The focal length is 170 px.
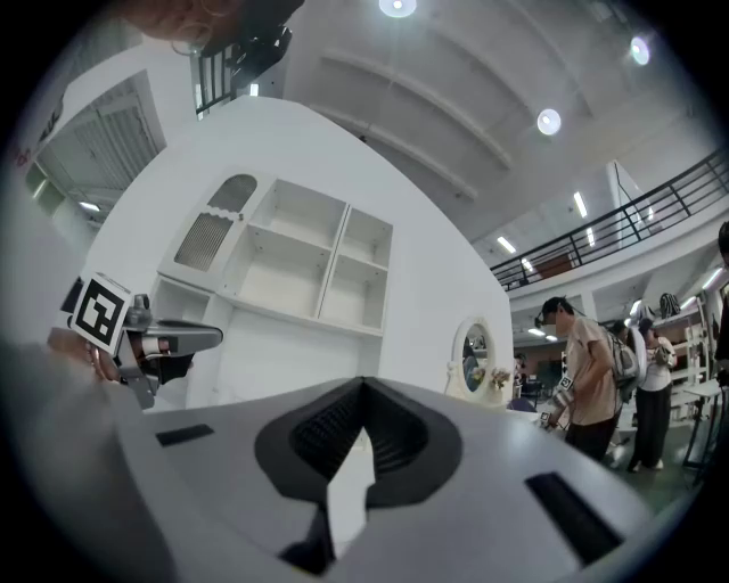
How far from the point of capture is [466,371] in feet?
3.99

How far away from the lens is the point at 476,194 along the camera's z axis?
426.4 cm

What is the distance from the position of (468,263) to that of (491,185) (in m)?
4.37

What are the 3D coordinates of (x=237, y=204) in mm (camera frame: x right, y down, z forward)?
(-570, -382, 604)

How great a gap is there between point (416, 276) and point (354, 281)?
1.577 ft

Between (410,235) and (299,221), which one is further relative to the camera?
(410,235)

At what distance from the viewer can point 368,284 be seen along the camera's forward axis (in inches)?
39.42

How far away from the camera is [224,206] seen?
22.79 inches

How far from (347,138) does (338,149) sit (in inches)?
12.93

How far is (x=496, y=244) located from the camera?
4.61 metres

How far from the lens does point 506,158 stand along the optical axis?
312.9 centimetres

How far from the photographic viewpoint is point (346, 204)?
2.730 feet

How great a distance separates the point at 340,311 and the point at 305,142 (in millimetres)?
1431

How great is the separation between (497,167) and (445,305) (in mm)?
5012

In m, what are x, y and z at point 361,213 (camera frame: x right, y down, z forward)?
(-0.030, -0.417, 0.876)

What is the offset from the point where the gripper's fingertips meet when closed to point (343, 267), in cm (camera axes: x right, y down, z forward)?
(-11.3, -17.4, 74.7)

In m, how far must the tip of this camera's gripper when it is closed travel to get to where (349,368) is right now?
0.84

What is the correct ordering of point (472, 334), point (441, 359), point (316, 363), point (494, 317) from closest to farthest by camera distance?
point (316, 363)
point (441, 359)
point (472, 334)
point (494, 317)

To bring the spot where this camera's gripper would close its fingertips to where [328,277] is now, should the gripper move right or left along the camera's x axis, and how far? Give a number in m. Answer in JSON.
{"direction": "left", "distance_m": 0.151}

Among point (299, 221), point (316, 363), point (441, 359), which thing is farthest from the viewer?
point (441, 359)

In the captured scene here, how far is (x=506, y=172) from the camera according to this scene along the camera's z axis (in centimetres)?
336.1

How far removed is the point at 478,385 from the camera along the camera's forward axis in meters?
1.23

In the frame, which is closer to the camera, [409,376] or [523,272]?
[409,376]

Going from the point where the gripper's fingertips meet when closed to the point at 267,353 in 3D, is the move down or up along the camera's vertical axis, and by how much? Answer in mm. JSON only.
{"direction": "down", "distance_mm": 240}

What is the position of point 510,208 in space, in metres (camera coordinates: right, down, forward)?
(3.908, -2.243, 3.624)

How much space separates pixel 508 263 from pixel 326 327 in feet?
16.23

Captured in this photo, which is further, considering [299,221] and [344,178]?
[344,178]
